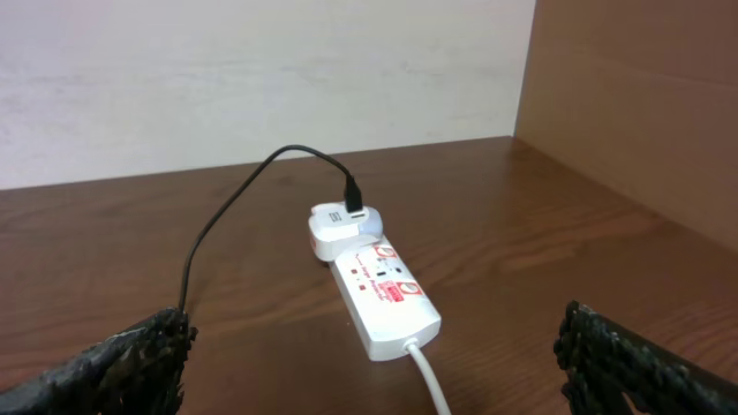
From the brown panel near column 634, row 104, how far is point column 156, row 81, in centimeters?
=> About 64.1 cm.
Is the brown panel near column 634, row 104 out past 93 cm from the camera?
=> No
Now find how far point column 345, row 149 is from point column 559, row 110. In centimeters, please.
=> Somewhere around 36.2 cm.
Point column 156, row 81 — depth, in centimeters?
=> Approximately 50.2 cm.
